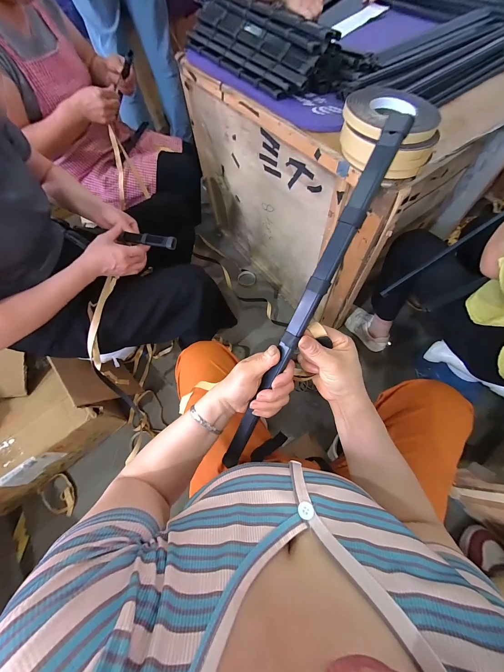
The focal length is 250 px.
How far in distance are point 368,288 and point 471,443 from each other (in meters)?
0.641

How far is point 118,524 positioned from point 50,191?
29.85 inches

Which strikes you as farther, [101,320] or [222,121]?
[222,121]

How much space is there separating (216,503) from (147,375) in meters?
0.849

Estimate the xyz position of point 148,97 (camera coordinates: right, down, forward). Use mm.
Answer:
(-586, -1357, 1439)

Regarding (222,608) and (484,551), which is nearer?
(222,608)

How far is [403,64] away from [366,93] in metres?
0.254

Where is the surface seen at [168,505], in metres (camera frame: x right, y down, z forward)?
(-0.112, 0.226, 0.337)

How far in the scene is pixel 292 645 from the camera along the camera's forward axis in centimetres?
16.1

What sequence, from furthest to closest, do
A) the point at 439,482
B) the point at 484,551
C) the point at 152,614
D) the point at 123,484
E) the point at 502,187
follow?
the point at 502,187 > the point at 484,551 > the point at 439,482 > the point at 123,484 > the point at 152,614

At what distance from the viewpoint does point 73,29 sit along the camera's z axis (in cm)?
80.1

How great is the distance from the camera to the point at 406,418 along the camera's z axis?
48.5cm

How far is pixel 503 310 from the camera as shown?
518 mm

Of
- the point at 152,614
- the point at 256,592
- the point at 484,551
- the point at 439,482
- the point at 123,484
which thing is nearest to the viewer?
the point at 152,614

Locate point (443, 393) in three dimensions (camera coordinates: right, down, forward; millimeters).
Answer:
(359, 109, 475)

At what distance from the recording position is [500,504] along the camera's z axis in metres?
0.639

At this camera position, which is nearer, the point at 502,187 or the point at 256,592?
the point at 256,592

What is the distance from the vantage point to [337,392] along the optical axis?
31.6 centimetres

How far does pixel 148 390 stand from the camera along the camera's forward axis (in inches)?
37.78

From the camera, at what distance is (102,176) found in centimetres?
85.3

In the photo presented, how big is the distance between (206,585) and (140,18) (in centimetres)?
184.6

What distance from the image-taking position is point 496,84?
0.613 metres

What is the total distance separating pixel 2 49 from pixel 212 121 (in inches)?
20.65
